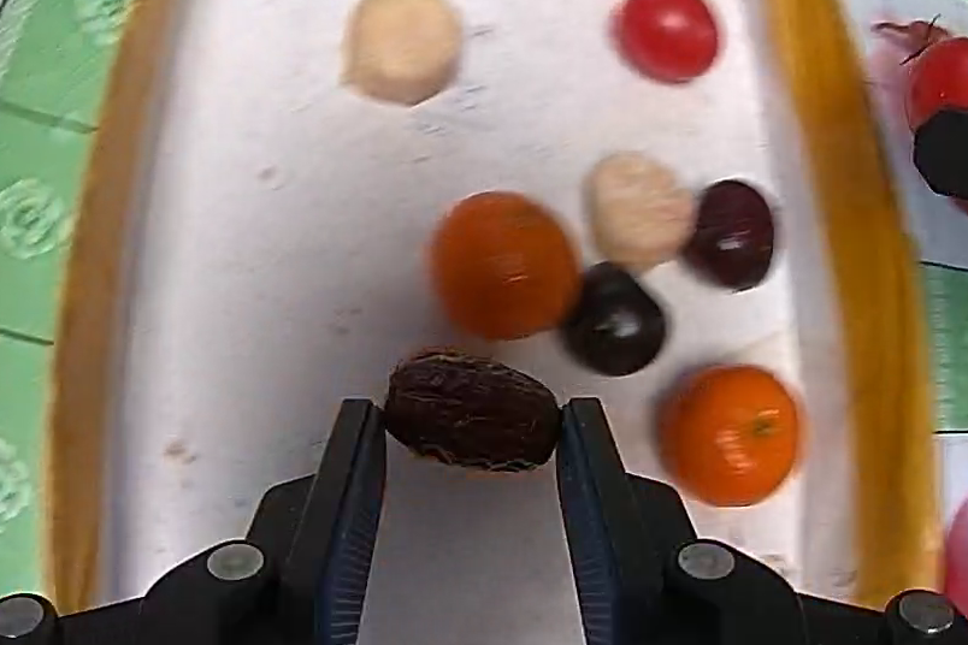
**Question:** If the dark wrinkled date tows the red tomato at (x=668, y=29) behind it, which way is the pair heading in the image, right or left?
**Answer:** left

**Question:** From this camera angle, which side of the larger orange at (x=501, y=252) should you avoid searching to find the red tomato at (x=668, y=29): left or right?
**Answer:** left

**Question:** If an outpainting tool extended the scene outward past the smaller orange at (x=729, y=426), away from the dark wrinkled date, which border would grow, left or right?
**Answer:** right

**Question:** A vertical line sweeps across the photo from left to right. Which does it reach last, the smaller orange at (x=729, y=426) or the larger orange at (x=501, y=252)?
**Answer:** the smaller orange

**Question:** Switching sharp focus from the red tomato at (x=668, y=29) to the dark wrinkled date, should the focus distance move nearer or farther?
**Answer:** nearer

